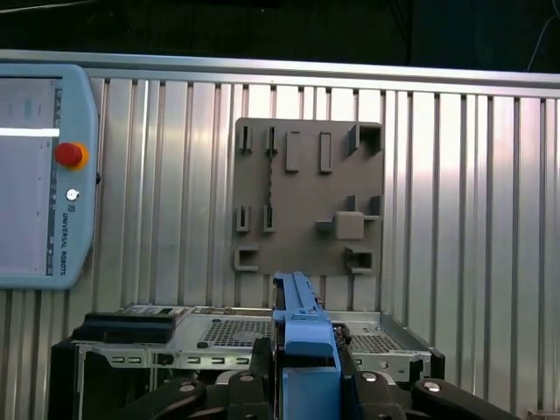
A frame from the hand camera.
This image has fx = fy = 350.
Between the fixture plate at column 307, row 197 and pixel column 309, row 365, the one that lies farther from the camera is the fixture plate at column 307, row 197.
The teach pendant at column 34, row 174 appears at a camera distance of 17.6 inches.
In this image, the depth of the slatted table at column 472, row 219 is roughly 19.5 inches.
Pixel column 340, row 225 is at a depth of 13.6 inches.
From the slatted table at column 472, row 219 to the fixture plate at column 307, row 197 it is 9.5 inches.
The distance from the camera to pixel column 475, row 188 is 19.7 inches.
